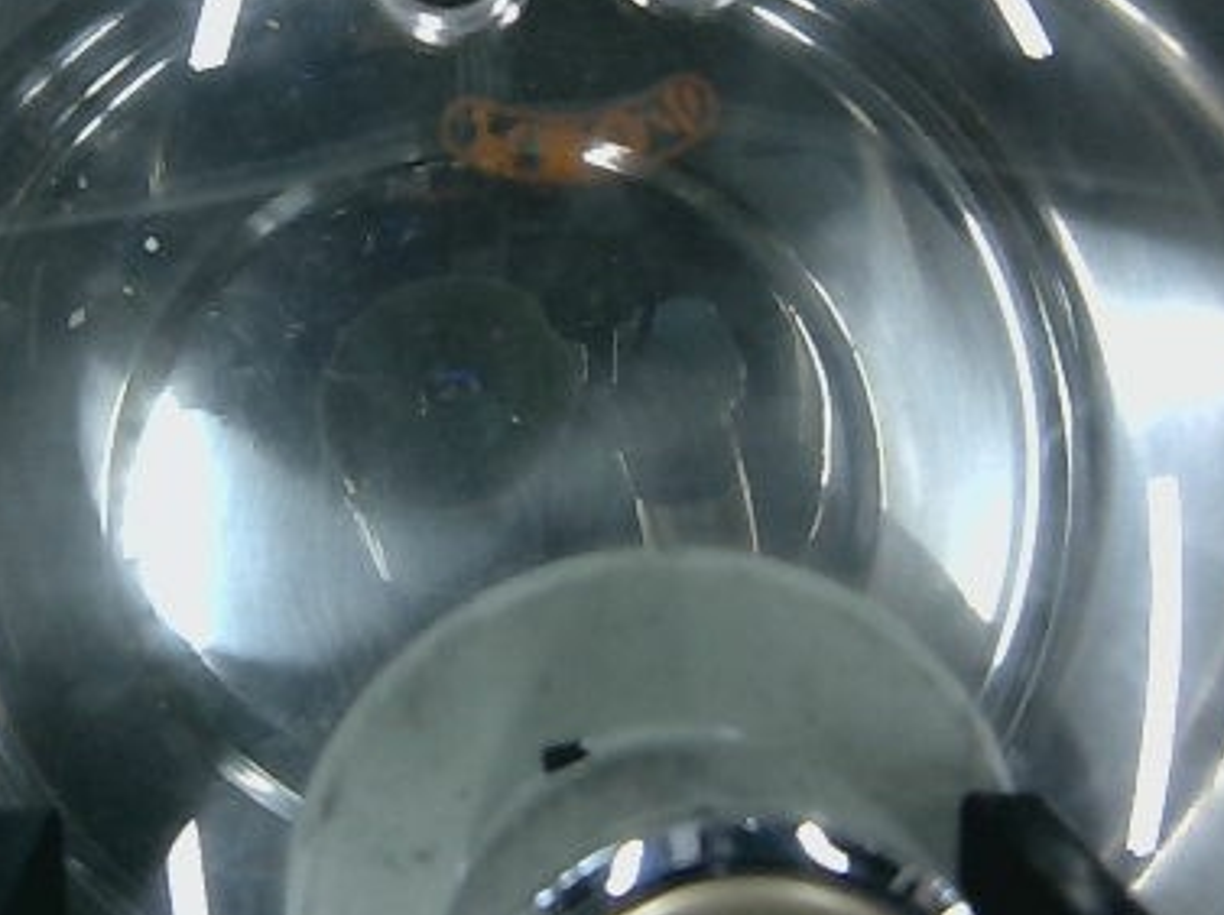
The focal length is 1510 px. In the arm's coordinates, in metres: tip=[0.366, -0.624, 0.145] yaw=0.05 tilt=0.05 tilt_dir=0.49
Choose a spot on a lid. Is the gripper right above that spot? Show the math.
Lid: at (193, 290)
Spot straight below the gripper: (429, 558)
Gap right in the image ~ -0.040 m
Gap up in the image ~ 0.050 m
Image right, in the arm's axes = (cos(yaw), sin(yaw)) = (cos(0.05), sin(0.05)) = (0.999, 0.050)
Image up, in the arm's axes = (-sin(yaw), cos(yaw)) = (-0.050, 0.999)
Move = gap right * image right + gap up * image up = -0.040 * (0.999, 0.050) + 0.050 * (-0.050, 0.999) = (-0.042, 0.048) m
Target = tip + move = (0.366, -0.624) + (-0.042, 0.048) = (0.324, -0.576) m
Distance to move = sqrt((-0.042)**2 + 0.048**2) = 0.064 m
Lined up (within 0.02 m)? 0.064 >= 0.02, so no
